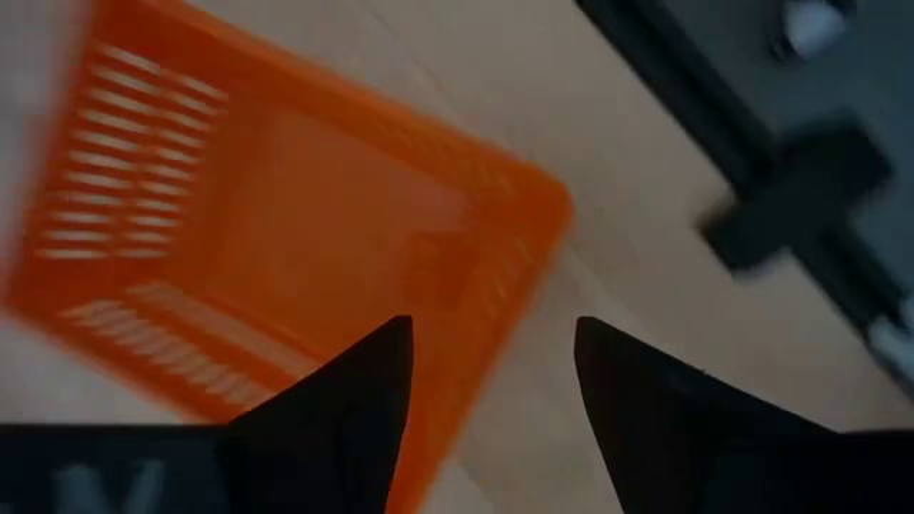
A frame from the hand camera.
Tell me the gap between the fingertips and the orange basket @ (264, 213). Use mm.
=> The gap is 138 millimetres.
